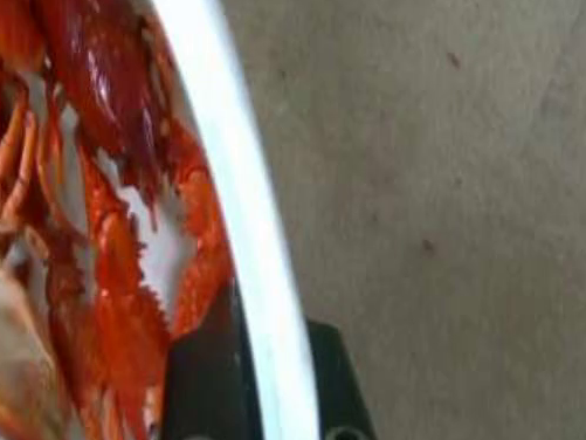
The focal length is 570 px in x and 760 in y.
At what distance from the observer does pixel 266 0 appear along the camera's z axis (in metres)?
0.700

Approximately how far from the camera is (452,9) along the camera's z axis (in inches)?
27.08

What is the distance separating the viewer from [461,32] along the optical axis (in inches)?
27.12

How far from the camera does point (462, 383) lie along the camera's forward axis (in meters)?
0.720

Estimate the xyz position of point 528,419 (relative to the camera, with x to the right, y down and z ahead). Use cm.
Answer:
(27.6, 18.0, 72.4)

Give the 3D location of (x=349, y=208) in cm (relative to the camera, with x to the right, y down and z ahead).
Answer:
(6.4, -0.9, 70.9)

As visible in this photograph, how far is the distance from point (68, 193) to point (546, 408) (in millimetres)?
693

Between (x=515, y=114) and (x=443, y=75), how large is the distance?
8.4 cm

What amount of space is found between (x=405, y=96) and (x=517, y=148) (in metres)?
0.130

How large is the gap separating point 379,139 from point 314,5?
0.464ft

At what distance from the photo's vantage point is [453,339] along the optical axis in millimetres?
716

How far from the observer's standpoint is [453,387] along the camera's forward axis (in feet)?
2.367

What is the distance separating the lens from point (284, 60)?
0.703m

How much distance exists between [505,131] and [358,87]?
0.548 feet

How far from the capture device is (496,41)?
68.7 centimetres

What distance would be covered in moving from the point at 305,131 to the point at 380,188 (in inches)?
4.02

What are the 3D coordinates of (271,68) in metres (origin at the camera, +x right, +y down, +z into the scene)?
(-0.028, -0.137, 0.705)

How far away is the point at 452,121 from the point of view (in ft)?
2.286
